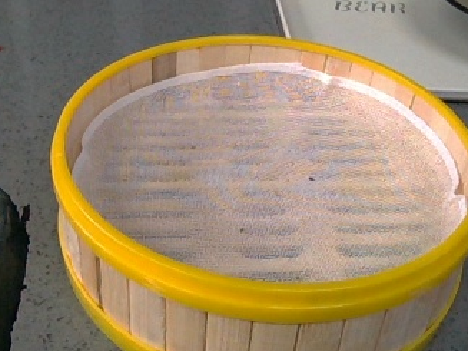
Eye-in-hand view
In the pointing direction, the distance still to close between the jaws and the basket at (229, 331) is 0.07 meters.
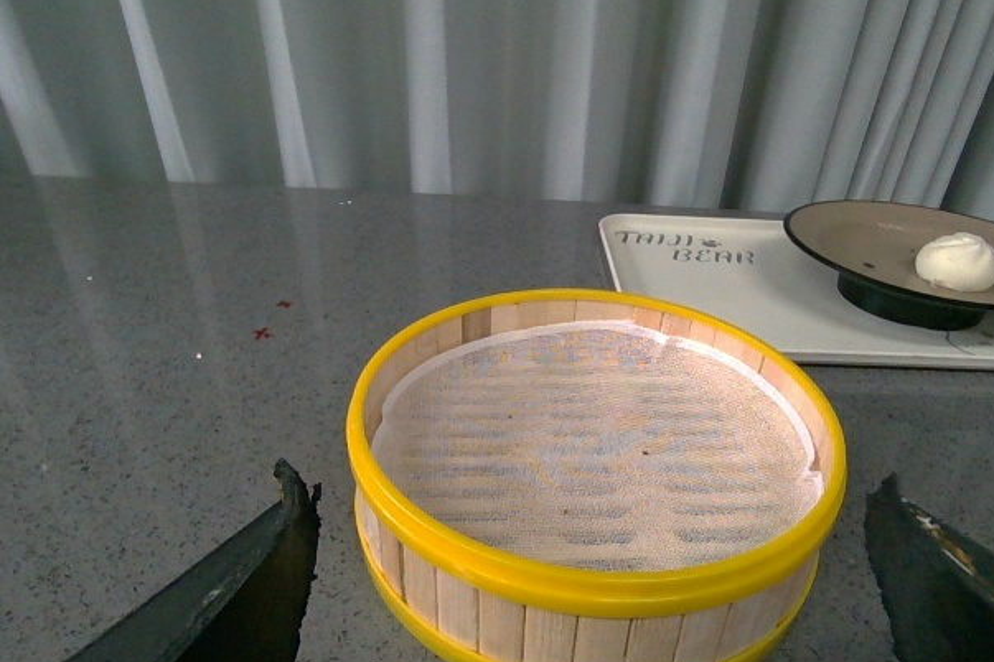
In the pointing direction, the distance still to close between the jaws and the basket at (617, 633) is 0.07 meters.
